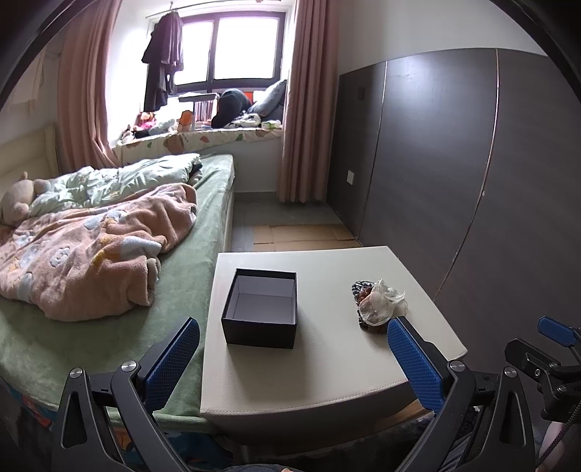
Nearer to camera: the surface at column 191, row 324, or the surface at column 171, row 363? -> the surface at column 171, row 363
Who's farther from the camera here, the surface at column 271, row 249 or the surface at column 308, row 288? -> the surface at column 271, row 249
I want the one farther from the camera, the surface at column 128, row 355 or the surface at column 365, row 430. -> the surface at column 365, row 430
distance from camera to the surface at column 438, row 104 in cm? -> ~60.3 cm
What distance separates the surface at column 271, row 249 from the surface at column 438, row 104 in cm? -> ~116.7 cm
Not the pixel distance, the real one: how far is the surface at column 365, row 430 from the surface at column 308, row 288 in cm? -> ~53.3 cm
